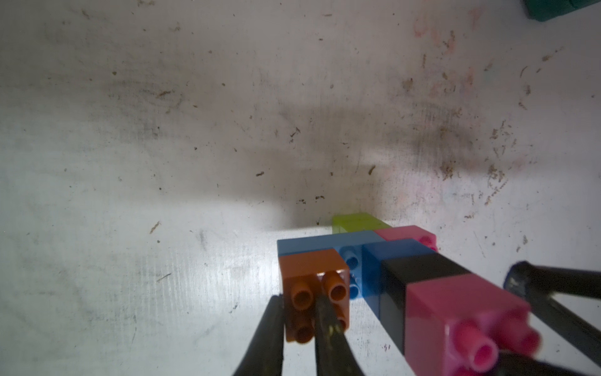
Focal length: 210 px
[request] Give me the range from the camera to point (419, 184). Measure in cm.
[reply] about 18.3 centimetres
[request] Depth of point (109, 145) from the viewer, in cm?
[reply] about 14.3 centimetres
[request] How far does the camera sit from point (329, 216), in cm?
[reply] about 17.4 centimetres
[request] What is the Euclidean distance between point (109, 145) and point (329, 216), in cm?
[reply] about 16.6 centimetres
[request] Camera distance of point (500, 356), in cm?
[reply] about 6.0 centimetres
[request] Am I right that point (179, 22) is closer to the camera than point (526, 316), or not? Yes or no?
[reply] no
